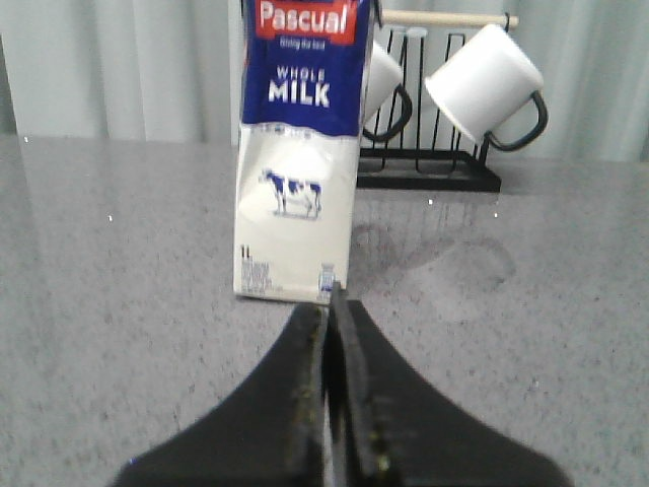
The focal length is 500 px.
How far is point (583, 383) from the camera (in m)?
0.27
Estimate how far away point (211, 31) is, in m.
0.67
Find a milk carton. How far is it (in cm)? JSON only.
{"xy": [297, 162], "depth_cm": 29.3}
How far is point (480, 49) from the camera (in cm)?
49.5
